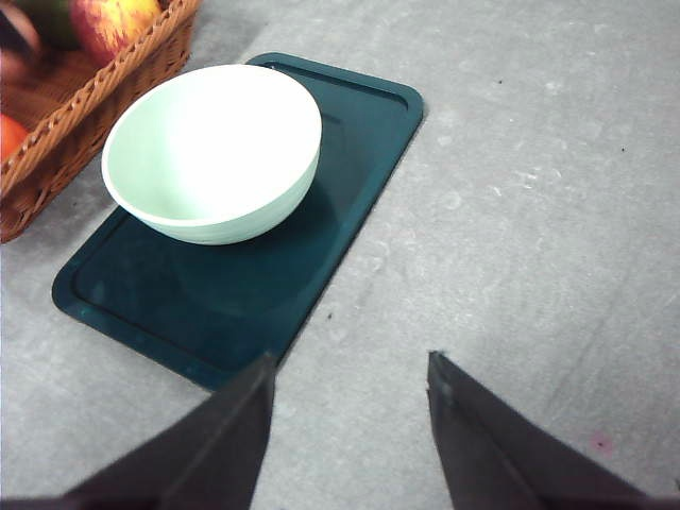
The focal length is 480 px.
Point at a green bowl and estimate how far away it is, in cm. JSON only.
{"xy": [214, 149], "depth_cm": 34.5}
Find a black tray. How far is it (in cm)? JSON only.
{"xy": [351, 159], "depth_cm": 35.3}
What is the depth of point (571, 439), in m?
0.247
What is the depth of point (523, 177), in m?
0.337
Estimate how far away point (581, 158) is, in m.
0.342
